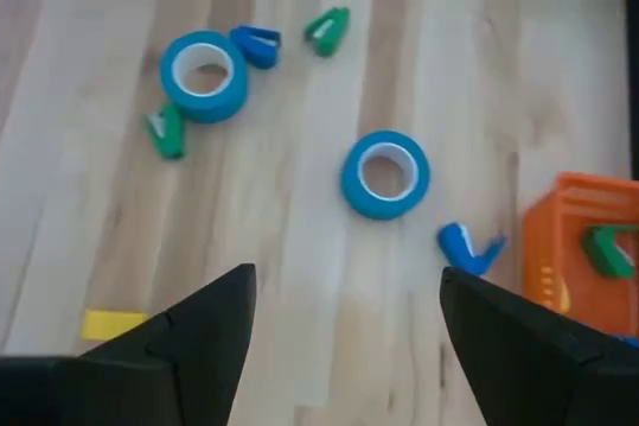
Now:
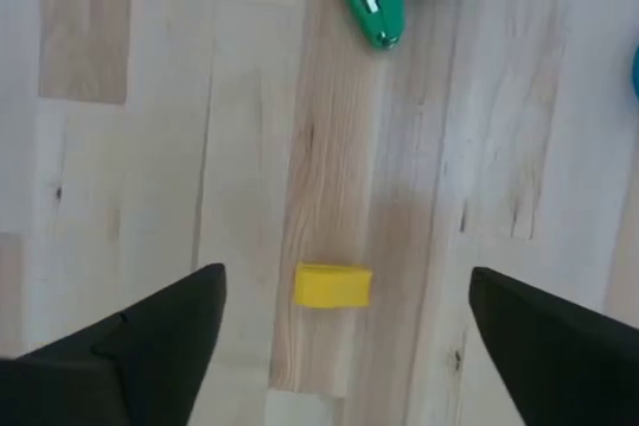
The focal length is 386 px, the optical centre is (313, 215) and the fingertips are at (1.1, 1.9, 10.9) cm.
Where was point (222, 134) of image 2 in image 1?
[53, 211]
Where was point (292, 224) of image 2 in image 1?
[97, 279]
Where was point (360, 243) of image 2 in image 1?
[145, 296]
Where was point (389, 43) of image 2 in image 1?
[176, 157]
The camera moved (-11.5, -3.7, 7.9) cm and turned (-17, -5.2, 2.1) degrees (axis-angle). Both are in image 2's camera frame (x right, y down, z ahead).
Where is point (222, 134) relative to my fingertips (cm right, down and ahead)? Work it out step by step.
Same point in image 1: (53, 211)
Lens distortion: small
Without the rotation = (53, 211) rotated by (17, 5.2, -2.1) degrees = (89, 105)
Disparity in x = 89 - 222 = -133 px
Pixels from centre = 89 - 313 = -224 px
Depth = (focal length * move right - pixels from centre * move ahead) / disparity = (386 * (-11.5) - (-224) * 7.9) / (-133) = (-4439 - (-1769.6)) / (-133) = -2669.4 / (-133) = 20.1 cm
Right of the camera = (x - centre x) * depth / focal length = (222 - 313) * 20.1 / 386 = -4.7 cm
Down from the camera = (y - centre y) * depth / focal length = (134 - 215) * 20.1 / 386 = -4.2 cm
Offset = (right, down, depth) - fingertips = (-4.7, -4.2, 20.1) - (1.1, 1.9, 10.9) = (-5.8, -6.1, 9.2) cm
Would the fingertips close on that exact spot? no
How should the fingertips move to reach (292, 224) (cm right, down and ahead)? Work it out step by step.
Same point in image 1: (97, 279)
Lens distortion: small
Without the rotation = (97, 279) rotated by (17, 5.2, -2.1) degrees = (143, 170)
Disparity in x = 143 - 292 = -149 px
Pixels from centre = 143 - 313 = -170 px
Depth = (focal length * move right - pixels from centre * move ahead) / disparity = (386 * (-11.5) - (-170) * 7.9) / (-149) = (-4439 - (-1343)) / (-149) = -3096 / (-149) = 20.8 cm
Right of the camera = (x - centre x) * depth / focal length = (292 - 313) * 20.8 / 386 = -1.1 cm
Down from the camera = (y - centre y) * depth / focal length = (224 - 215) * 20.8 / 386 = 0.5 cm
Offset = (right, down, depth) - fingertips = (-1.1, 0.5, 20.8) - (1.1, 1.9, 10.9) = (-2.2, -1.4, 9.9) cm
Would the fingertips close on that exact spot? no
